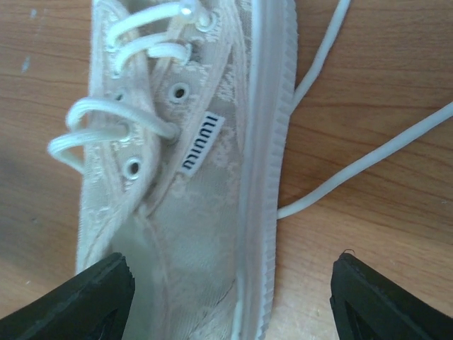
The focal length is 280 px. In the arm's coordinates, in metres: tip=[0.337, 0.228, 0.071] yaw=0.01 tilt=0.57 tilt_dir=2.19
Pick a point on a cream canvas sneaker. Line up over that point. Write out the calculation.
Cream canvas sneaker: at (180, 125)
Spot straight below the gripper: (235, 262)
Gap right in the picture ≈ -0.019 m
Gap up in the picture ≈ 0.050 m
Picture right, in the arm's axes = (cos(yaw), sin(yaw)) = (cos(0.01), sin(0.01)) = (1.000, 0.010)
Picture up, in the arm's axes = (-sin(yaw), cos(yaw)) = (-0.010, 1.000)
Move = gap right × picture right + gap up × picture up = -0.019 × (1.000, 0.010) + 0.050 × (-0.010, 1.000) = (-0.019, 0.050) m
New position = tip + move = (0.337, 0.228) + (-0.019, 0.050) = (0.318, 0.278) m
Distance to move = √((-0.019)² + 0.050²) = 0.053 m
Lined up before moving (within 0.02 m)? 0.053 ≥ 0.02, so no
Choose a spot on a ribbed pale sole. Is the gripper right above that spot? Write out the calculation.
Ribbed pale sole: at (270, 49)
Spot straight below the gripper: (235, 262)
Gap right in the picture ≈ 0.011 m
Gap up in the picture ≈ 0.081 m
Picture right, in the arm's axes = (cos(yaw), sin(yaw)) = (cos(0.01), sin(0.01)) = (1.000, 0.010)
Picture up, in the arm's axes = (-sin(yaw), cos(yaw)) = (-0.010, 1.000)
Move = gap right × picture right + gap up × picture up = 0.011 × (1.000, 0.010) + 0.081 × (-0.010, 1.000) = (0.010, 0.081) m
New position = tip + move = (0.337, 0.228) + (0.010, 0.081) = (0.347, 0.309) m
Distance to move = √(0.010² + 0.081²) = 0.082 m
Lined up (within 0.02 m)? 0.082 ≥ 0.02, so no
